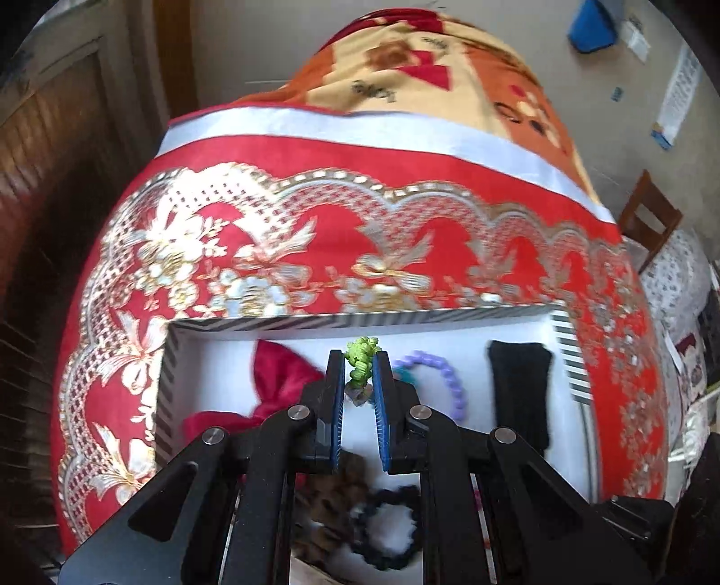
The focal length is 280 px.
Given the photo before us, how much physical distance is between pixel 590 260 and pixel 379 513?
40.7 centimetres

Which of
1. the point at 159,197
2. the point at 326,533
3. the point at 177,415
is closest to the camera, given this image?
the point at 326,533

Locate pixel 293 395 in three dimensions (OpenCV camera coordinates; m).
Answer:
(-0.037, 0.059, 0.154)

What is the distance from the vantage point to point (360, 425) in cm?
17.5

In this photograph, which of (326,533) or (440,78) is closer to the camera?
(326,533)

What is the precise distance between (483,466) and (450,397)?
0.443 ft

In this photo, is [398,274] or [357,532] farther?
[398,274]

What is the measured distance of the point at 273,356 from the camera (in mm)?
175

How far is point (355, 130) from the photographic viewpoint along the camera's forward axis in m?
0.26

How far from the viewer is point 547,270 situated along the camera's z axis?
0.28 meters

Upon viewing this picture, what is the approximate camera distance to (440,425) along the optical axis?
2.83 inches

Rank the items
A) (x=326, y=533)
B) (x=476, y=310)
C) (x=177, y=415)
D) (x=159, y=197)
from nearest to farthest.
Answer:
(x=326, y=533) < (x=177, y=415) < (x=476, y=310) < (x=159, y=197)

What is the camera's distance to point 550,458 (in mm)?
172

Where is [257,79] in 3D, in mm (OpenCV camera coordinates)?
(-213, -464, 437)

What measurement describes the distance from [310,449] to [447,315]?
0.496 feet

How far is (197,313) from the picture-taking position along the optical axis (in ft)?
0.65

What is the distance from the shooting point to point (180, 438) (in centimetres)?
13.7

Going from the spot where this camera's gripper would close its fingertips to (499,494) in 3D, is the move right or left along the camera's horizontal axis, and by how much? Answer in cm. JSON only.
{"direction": "right", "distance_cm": 3.7}

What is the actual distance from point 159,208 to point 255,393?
20.7cm

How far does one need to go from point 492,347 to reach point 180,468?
21.8 cm

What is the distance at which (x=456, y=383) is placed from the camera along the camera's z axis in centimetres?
19.3

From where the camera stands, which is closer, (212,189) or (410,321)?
(410,321)

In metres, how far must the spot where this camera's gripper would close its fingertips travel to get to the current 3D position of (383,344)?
0.08

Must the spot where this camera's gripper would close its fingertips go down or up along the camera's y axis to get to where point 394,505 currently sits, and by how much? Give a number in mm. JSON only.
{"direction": "down", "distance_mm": 108}

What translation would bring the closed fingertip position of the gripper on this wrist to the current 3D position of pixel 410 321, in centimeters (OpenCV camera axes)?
(3.8, -1.6, 6.4)

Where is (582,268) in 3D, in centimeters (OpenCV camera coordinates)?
(31.1, -3.7, 28.8)

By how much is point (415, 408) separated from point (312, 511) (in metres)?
0.12
